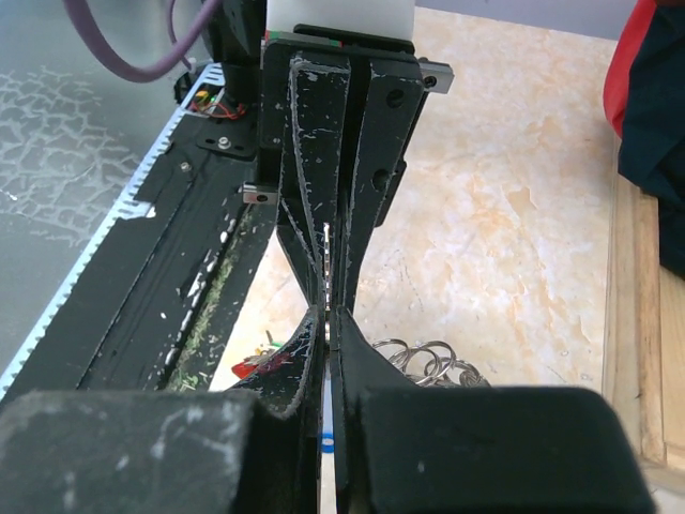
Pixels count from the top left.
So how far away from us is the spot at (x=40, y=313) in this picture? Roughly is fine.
About 37 cm.

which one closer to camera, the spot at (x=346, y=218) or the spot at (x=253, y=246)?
The spot at (x=346, y=218).

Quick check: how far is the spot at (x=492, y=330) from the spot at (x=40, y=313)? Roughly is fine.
About 41 cm.

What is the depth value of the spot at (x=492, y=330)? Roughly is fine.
About 38 cm.

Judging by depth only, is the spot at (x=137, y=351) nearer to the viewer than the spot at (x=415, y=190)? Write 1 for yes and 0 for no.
1

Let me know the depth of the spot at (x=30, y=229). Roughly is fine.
About 41 cm.

